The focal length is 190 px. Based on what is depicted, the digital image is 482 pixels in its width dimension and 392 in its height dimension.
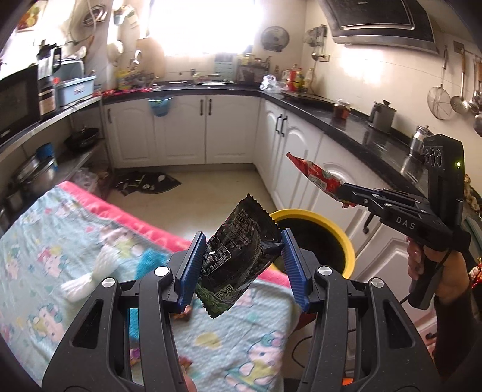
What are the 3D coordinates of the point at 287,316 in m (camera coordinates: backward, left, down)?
(-0.244, -0.075, 0.201)

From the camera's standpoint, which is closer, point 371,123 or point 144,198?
point 371,123

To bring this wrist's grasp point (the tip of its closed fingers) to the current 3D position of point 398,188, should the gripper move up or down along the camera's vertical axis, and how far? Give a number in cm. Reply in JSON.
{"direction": "up", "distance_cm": 4.2}

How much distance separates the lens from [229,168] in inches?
64.62

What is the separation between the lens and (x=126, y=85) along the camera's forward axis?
4.361 feet

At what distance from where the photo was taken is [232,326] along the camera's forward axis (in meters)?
0.228

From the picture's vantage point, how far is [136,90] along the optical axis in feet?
3.516

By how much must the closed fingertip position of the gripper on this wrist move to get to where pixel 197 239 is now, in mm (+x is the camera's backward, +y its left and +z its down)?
(25, 25, -7)

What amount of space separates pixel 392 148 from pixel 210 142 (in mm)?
1274

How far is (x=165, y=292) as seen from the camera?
66 mm

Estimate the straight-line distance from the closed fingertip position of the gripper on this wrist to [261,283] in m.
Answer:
0.203

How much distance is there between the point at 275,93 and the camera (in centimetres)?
119.3

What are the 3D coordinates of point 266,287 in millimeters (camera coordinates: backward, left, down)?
(-285, -43, 162)

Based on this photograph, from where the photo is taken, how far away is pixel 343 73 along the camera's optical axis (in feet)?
3.461

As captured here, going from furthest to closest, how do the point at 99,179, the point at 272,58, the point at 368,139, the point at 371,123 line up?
the point at 272,58 → the point at 99,179 → the point at 371,123 → the point at 368,139

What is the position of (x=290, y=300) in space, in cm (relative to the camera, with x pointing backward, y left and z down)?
(-26.9, -8.5, 18.3)

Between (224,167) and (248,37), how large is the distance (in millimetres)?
1420

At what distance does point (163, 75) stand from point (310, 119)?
5.166 ft

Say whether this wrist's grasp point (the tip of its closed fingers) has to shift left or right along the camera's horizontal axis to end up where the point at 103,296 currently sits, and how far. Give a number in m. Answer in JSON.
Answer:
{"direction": "left", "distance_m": 0.057}

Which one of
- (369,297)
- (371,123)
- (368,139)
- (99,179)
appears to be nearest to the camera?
(369,297)

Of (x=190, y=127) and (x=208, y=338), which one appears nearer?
(x=208, y=338)

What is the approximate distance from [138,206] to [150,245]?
1.043m

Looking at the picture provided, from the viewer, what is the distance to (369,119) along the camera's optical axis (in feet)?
2.412

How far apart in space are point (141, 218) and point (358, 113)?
1632mm

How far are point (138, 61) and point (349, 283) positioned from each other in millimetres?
1728

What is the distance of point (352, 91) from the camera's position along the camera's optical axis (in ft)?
3.385

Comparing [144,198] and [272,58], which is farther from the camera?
[272,58]
